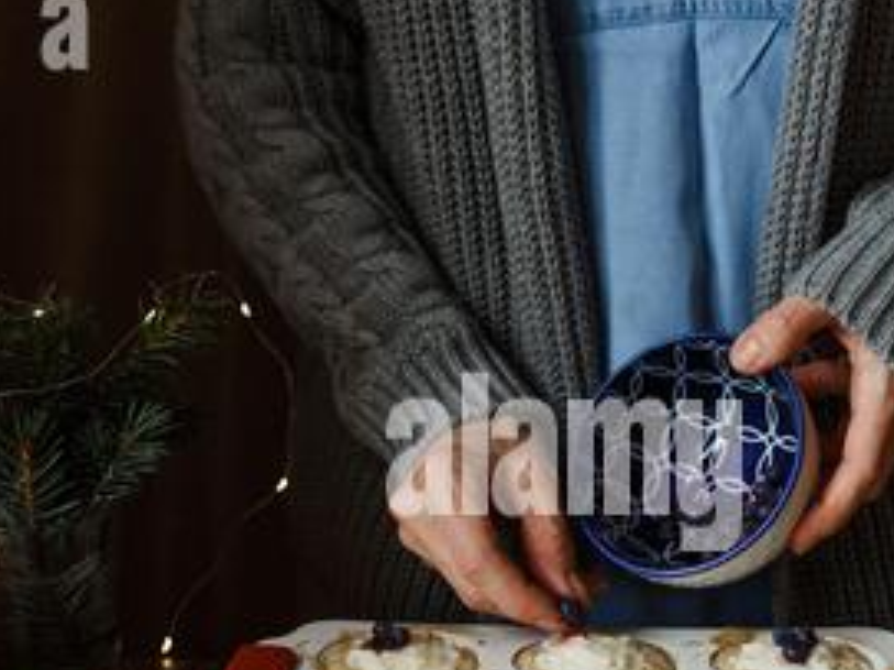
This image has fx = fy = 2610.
Range to the blue ceramic bowl at (701, 467) (mm)?

1101

If you stretched a string from the point at (631, 189) straight to the blue ceramic bowl at (701, 467), how long would it be (mm)?

160

At what distance from the camera does the point at (631, 189) appear (mm)?

1193

Depth estimate for the point at (397, 430), please. (Unit: mm)

1162

Camera-to-point at (11, 417) range (mm)?

1061

What's the distance between the point at (397, 430) and the point at (11, 417) (mm)?

181

